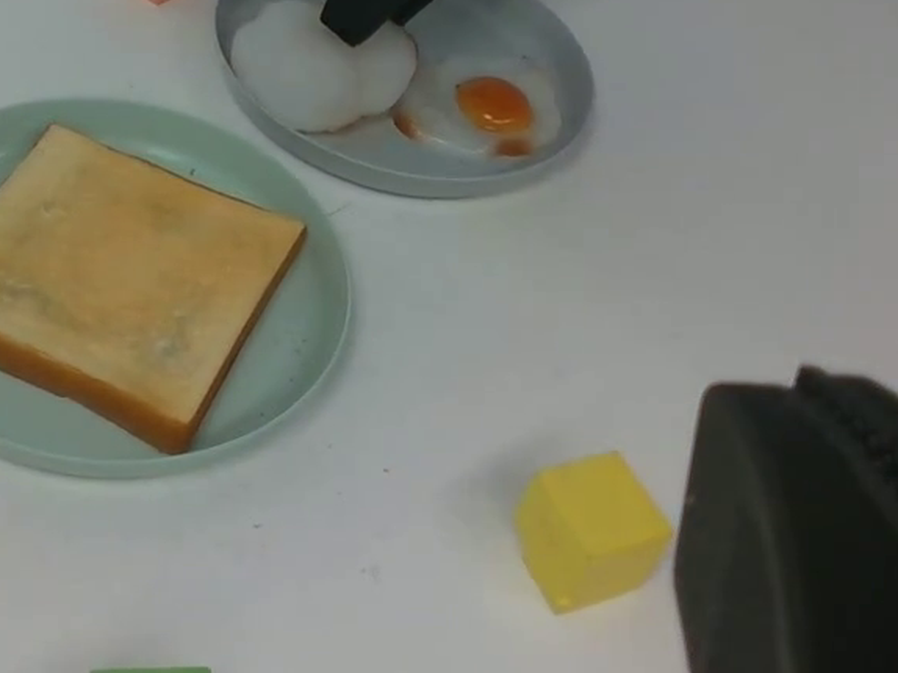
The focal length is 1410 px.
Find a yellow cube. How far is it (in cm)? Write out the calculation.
Location: (589, 529)
Edge pixels: (561, 463), (620, 595)
Size in pixels = √((620 − 561)² + (595 − 463)²) = 145 px
True size ≈ 4.9 cm
Distance from the camera = focal length × true size / size in pixels = 1410 × 4.9 / 145 = 47.6 cm
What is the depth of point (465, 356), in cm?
58.1
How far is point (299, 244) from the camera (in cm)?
58.0
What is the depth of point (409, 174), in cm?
63.3
